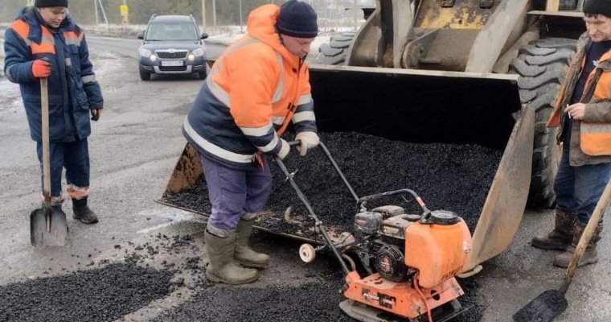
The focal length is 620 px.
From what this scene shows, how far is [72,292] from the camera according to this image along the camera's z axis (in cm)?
380

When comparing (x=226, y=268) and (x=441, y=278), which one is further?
(x=226, y=268)

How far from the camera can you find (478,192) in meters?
4.61

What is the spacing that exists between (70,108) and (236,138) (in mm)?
1736

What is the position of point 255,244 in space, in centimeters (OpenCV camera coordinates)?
(-38, 63, 472)

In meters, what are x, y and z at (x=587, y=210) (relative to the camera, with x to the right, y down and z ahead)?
(1.92, 0.34, 4.25)

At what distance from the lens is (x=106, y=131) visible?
8914mm

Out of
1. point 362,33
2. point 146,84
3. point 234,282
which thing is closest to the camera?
point 234,282

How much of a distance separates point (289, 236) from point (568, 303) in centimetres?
183

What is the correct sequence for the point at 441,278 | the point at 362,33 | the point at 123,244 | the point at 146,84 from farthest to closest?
the point at 146,84 → the point at 362,33 → the point at 123,244 → the point at 441,278

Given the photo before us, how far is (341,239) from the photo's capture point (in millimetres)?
4227

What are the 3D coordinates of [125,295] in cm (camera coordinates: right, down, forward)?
(-109, 81, 377)

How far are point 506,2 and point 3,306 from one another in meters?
4.43

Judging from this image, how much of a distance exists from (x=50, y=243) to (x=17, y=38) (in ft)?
5.04

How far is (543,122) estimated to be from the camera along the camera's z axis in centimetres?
480

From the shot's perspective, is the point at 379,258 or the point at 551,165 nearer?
the point at 379,258

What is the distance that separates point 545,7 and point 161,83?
35.8ft

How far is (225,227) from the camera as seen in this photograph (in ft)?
12.9

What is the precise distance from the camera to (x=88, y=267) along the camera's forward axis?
4270 millimetres

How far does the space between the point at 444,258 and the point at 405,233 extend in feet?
0.78

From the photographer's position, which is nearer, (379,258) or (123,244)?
(379,258)

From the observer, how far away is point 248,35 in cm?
365

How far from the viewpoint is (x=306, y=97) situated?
414 cm
